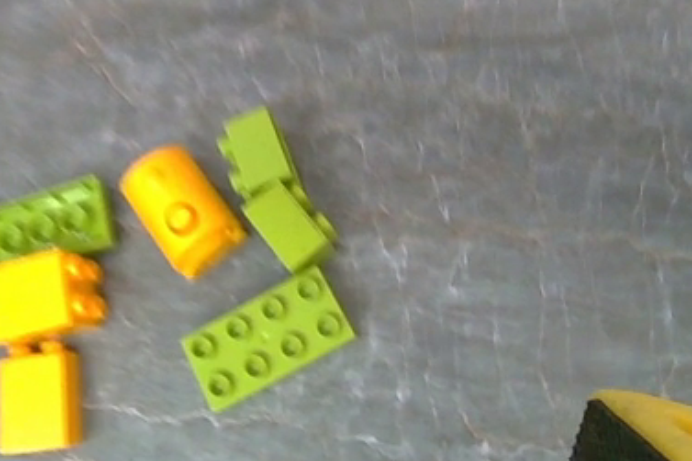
Which side of the small green brick located at x=70, y=217, right or left in the camera view, faces away from the orange cylinder located at x=180, y=208?
left

If I'm looking into the lens and want the orange cylinder located at x=180, y=208 moved next to the small green brick located at x=70, y=217, do I move it to my right or left?
right

